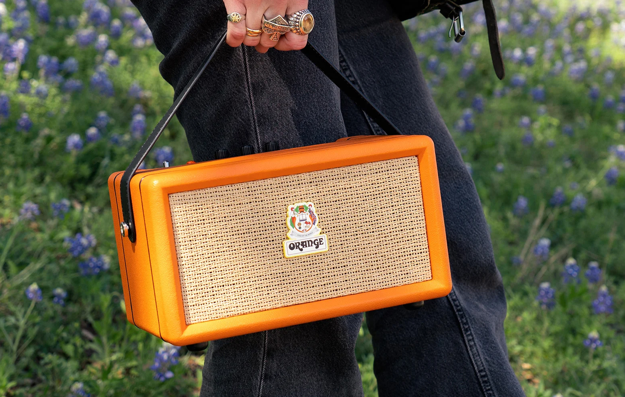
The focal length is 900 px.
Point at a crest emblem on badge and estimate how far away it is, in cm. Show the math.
Position in the image: (303, 231)
Edges: (300, 202), (306, 254)
Span in the image = sqrt((306 - 300)**2 + (254 - 202)**2) = 52 px
Physical span ~ 5.0 cm
Distance = focal length * physical span / span in the image = 900 * 5.0 / 52 = 86.5 cm
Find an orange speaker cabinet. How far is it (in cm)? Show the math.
Position in the image: (253, 253)
Edges: (120, 266), (440, 210)
Span in the image = sqrt((440 - 120)**2 + (266 - 210)**2) = 325 px
Physical span ~ 30.7 cm
Distance = focal length * physical span / span in the image = 900 * 30.7 / 325 = 85.0 cm
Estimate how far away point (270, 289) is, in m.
0.850
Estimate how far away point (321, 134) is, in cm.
92.7
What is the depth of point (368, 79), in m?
1.029
